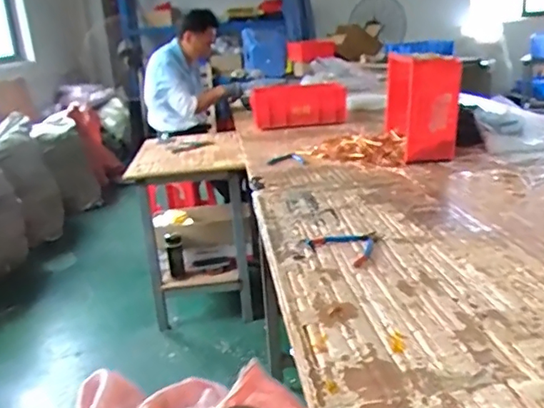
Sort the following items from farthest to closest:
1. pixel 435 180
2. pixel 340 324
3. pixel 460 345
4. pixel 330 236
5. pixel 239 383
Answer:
1. pixel 435 180
2. pixel 330 236
3. pixel 340 324
4. pixel 460 345
5. pixel 239 383

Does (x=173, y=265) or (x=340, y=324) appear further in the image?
(x=173, y=265)

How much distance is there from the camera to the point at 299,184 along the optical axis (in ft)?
4.999

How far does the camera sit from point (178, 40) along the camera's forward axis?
2.811 m

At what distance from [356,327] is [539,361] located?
240mm

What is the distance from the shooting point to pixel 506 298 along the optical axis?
2.728ft

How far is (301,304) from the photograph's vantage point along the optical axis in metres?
0.872

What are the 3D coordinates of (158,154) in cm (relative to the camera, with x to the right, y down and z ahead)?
(-52.1, -22.7, 246.7)

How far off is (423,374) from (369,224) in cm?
53.8

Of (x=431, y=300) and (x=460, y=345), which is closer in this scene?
(x=460, y=345)

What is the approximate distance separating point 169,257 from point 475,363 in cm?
180.3

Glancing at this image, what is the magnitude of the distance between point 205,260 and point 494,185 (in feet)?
4.562

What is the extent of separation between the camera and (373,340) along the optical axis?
0.753 m

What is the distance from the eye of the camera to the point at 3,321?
2506mm

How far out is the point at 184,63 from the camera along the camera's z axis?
109.73 inches

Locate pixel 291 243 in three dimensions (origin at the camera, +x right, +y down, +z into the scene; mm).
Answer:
(40, 81, 1104)

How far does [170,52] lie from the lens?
2825mm

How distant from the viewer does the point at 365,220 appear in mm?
1206

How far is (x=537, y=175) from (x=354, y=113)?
3.655 feet

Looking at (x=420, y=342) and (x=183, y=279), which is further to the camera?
(x=183, y=279)

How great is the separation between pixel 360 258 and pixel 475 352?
33.6cm

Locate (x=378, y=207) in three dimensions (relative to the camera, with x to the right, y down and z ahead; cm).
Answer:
(25.1, 0.8, 127.7)

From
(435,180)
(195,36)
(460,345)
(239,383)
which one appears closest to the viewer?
(239,383)
